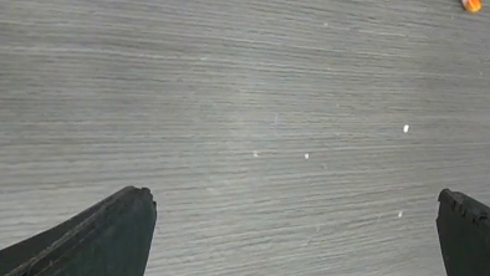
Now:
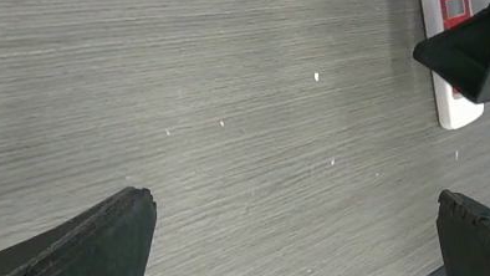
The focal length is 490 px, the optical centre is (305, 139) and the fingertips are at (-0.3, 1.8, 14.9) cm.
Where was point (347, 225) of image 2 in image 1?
out of view
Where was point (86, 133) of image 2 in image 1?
[183, 140]
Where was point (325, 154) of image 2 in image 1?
[394, 206]
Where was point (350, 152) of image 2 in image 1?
[418, 208]
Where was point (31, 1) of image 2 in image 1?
[167, 9]
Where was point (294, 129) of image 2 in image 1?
[371, 175]
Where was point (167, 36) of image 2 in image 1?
[278, 63]
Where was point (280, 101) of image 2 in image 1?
[366, 145]
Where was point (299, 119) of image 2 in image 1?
[379, 167]
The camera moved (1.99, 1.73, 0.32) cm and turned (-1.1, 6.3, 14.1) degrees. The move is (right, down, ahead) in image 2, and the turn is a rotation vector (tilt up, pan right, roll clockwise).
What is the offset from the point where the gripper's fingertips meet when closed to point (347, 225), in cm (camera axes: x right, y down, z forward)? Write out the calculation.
Same point in image 1: out of view, so can't triangulate
Estimated depth ≈ 36.1 cm
Right of the camera = (x - centre x) * depth / focal length = (347 - 305) * 36.1 / 490 = 3.1 cm
Down from the camera = (y - centre y) * depth / focal length = (225 - 139) * 36.1 / 490 = 6.3 cm
From the fingertips = (right, down, depth) - fingertips = (3.1, 6.3, 36.1) - (-0.3, 1.8, 14.9) = (3.4, 4.5, 21.2) cm
Between the fingers? no
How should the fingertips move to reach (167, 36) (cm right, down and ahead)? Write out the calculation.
Same point in image 1: (278, 63)
Lens distortion: small
Corrected for the turn = (278, 63) rotated by (1.1, -6.3, -14.1) degrees = (204, 68)
Shift in x = 204 - 167 = 37 px
Pixels from centre = 204 - 305 = -101 px
Depth = (focal length * move right - pixels from centre * move ahead) / shift = (490 * 1.99 - (-101) * 0.32) / 37 = (975.1 - (-32.32)) / 37 = 1007.42 / 37 = 27.2 cm
Right of the camera = (x - centre x) * depth / focal length = (167 - 305) * 27.2 / 490 = -7.7 cm
Down from the camera = (y - centre y) * depth / focal length = (36 - 139) * 27.2 / 490 = -5.7 cm
From the fingertips = (right, down, depth) - fingertips = (-7.7, -5.7, 27.2) - (-0.3, 1.8, 14.9) = (-7.4, -7.5, 12.3) cm
Between the fingers? no
